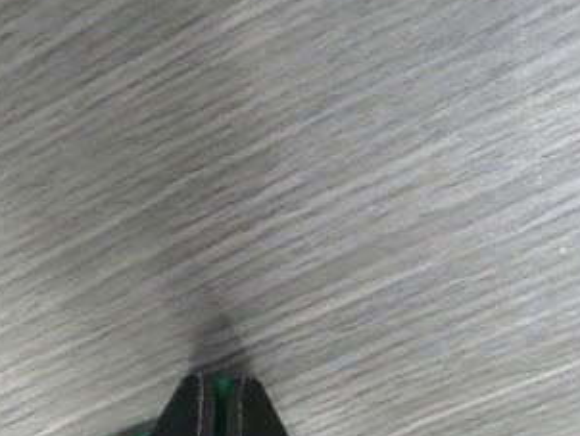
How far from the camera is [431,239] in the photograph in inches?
5.62

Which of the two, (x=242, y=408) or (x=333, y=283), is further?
(x=333, y=283)

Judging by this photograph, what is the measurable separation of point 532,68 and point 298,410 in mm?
78

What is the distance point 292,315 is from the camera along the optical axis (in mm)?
146

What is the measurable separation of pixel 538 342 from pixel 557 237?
0.072 ft

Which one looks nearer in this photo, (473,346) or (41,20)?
(41,20)

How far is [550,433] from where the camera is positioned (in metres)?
0.16

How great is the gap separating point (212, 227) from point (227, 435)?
43mm

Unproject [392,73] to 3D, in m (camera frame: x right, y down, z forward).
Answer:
(0.017, -0.024, 0.134)

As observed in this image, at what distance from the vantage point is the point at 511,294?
147 mm

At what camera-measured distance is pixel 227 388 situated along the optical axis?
13.5 cm

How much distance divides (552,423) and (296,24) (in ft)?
0.31

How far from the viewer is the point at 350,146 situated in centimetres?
13.7

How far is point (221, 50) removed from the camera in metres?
0.13

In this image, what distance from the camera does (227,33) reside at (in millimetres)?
131

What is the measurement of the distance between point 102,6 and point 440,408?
10.0 cm

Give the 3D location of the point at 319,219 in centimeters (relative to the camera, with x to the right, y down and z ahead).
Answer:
(0.5, 0.1, 14.1)

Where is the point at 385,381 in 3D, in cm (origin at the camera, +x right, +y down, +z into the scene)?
(1.9, 3.3, 15.1)

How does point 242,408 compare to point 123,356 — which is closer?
point 242,408

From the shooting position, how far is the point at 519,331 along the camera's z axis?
0.489ft

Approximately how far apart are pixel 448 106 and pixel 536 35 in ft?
0.06
